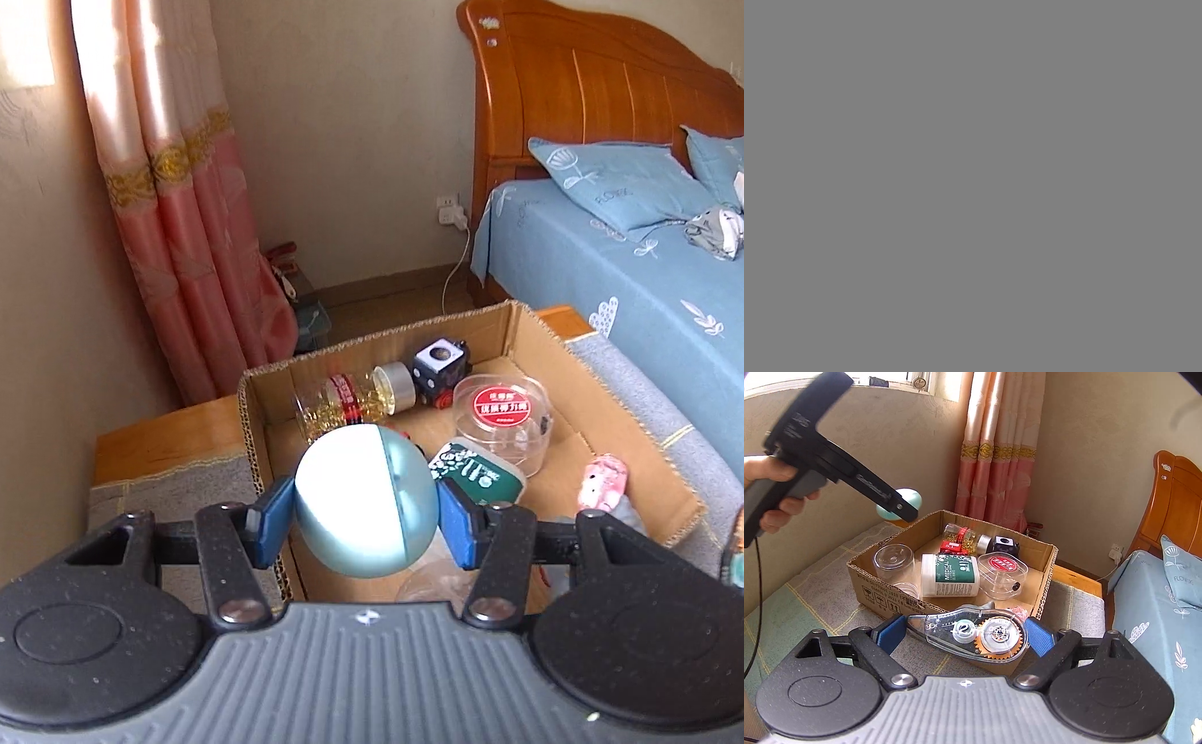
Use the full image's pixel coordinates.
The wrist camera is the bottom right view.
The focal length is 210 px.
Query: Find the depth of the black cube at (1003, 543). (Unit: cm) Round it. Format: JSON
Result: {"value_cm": 38}
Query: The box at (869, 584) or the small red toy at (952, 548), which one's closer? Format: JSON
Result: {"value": "box"}
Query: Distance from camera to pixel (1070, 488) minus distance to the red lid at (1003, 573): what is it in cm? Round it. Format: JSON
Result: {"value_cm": 84}
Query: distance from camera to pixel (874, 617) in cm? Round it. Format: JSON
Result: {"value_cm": 28}
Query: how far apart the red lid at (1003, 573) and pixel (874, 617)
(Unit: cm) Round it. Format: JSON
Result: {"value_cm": 20}
